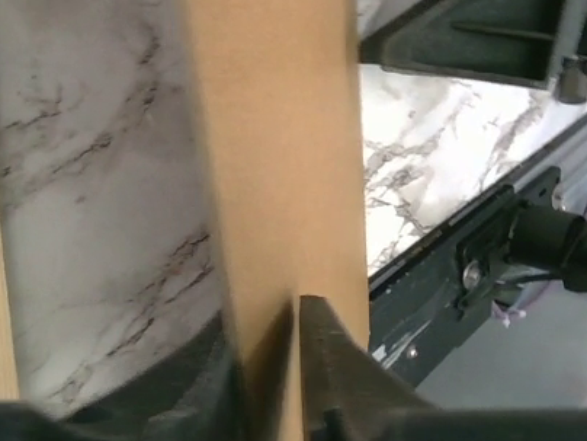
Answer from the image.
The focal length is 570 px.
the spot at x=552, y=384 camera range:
797 mm
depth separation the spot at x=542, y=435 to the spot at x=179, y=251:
279 mm
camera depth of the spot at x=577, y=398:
900 mm
